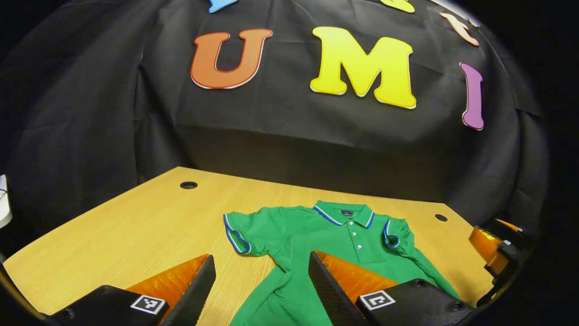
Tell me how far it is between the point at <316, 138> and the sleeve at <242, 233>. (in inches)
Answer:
About 14.4 in
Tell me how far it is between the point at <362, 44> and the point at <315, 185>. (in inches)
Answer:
About 21.9 in
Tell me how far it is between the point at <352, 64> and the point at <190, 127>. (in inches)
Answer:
About 22.8 in
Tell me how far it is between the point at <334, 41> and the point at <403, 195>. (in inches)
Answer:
About 25.7 in
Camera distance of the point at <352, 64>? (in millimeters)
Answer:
About 446 mm
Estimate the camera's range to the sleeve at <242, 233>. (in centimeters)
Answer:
About 29.4 cm
